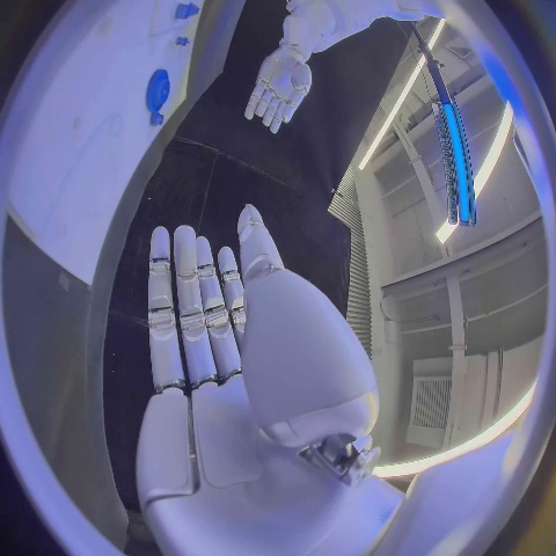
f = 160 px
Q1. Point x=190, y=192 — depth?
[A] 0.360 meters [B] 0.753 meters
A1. [B]

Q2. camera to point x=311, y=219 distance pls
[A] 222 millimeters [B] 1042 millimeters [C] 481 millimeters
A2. [B]

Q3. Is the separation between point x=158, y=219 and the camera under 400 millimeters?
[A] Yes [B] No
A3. [B]

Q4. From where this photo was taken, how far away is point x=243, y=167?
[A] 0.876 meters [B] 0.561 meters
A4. [A]

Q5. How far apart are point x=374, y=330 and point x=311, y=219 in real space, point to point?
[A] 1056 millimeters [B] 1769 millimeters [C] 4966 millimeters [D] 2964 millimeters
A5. [A]

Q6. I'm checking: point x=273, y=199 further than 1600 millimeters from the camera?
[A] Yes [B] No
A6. [B]

